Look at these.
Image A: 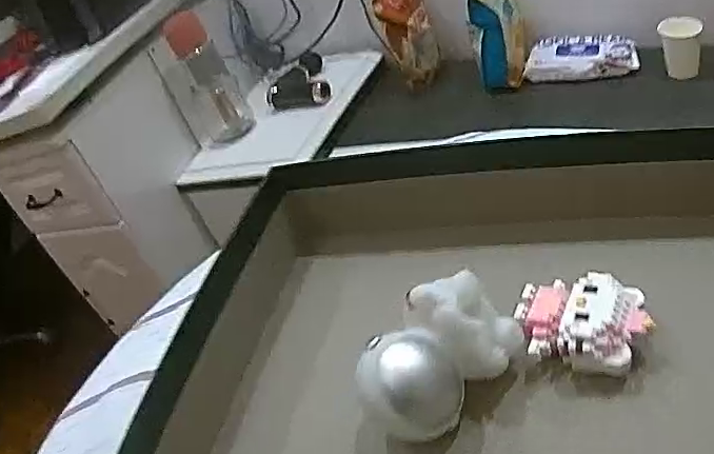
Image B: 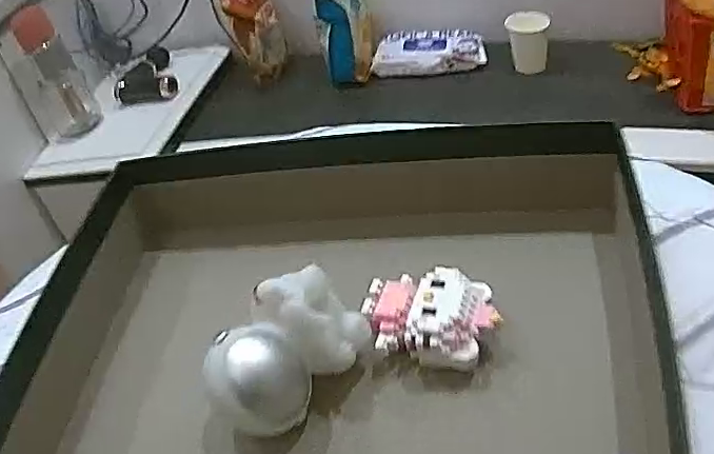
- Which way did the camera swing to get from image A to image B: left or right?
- Right
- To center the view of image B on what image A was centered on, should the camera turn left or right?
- Left
